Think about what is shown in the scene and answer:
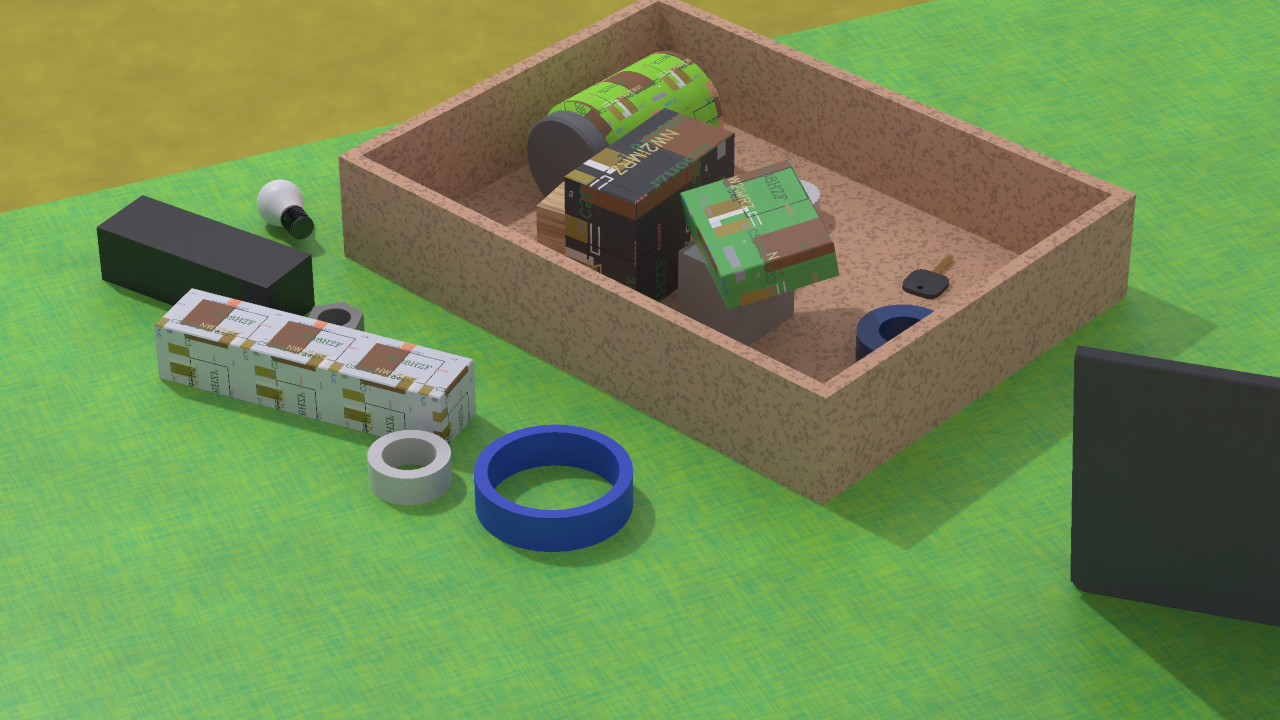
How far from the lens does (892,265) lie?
213.5cm

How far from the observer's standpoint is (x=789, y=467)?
1.933 meters

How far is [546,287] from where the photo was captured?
2.019 meters

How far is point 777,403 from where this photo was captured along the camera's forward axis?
1.916 metres

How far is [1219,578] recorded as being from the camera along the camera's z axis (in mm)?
1814

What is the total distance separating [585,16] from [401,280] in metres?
1.618

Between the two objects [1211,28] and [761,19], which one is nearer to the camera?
[1211,28]

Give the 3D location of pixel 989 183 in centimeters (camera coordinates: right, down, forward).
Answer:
(22.4, -11.3, 213.7)

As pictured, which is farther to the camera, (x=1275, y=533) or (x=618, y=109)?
(x=618, y=109)

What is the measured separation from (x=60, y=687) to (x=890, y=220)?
66.8 cm

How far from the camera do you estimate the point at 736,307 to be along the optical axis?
2.007 m

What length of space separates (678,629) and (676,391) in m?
0.192

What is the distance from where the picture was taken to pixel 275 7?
371.9cm

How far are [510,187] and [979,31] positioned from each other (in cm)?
39.7

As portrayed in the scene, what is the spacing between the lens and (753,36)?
2.238 meters

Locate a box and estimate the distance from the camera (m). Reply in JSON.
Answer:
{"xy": [313, 367], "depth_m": 1.977}

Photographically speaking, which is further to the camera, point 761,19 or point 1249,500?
point 761,19

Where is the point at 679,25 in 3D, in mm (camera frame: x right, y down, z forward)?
(27, -228, 2276)
